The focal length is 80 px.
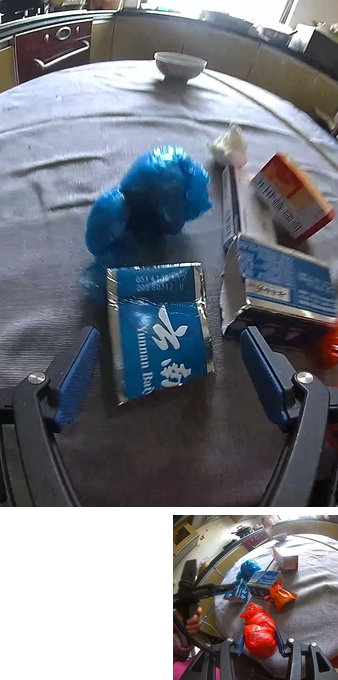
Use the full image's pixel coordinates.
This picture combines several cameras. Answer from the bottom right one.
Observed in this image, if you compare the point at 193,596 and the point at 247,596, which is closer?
the point at 193,596

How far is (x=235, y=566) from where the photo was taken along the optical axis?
56.8cm

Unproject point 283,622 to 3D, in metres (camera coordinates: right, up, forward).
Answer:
(0.053, -0.047, 0.135)

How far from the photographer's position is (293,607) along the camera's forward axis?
0.141 meters

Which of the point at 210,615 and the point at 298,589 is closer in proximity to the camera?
the point at 298,589

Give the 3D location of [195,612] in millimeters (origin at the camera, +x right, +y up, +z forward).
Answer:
(-147, -34, 147)

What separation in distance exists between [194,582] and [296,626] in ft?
2.354

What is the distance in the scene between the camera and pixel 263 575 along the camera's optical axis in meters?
0.193

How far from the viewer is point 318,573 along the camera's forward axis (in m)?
0.147

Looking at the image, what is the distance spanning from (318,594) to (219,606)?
13.67 inches

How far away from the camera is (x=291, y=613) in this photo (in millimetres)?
136

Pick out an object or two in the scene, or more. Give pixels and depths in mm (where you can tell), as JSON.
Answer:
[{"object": "orange bag", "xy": [281, 596], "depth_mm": 140}, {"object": "red plastic bag", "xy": [259, 635], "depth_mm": 80}, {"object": "long thin stick", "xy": [322, 543]}]

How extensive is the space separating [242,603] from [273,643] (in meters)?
0.175

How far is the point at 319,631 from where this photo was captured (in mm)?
86

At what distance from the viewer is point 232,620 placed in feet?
0.710

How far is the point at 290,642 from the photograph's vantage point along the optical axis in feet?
0.209

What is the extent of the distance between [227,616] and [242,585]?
111 mm

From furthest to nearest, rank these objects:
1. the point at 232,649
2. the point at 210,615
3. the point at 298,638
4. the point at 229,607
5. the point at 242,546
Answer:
the point at 242,546, the point at 210,615, the point at 229,607, the point at 298,638, the point at 232,649
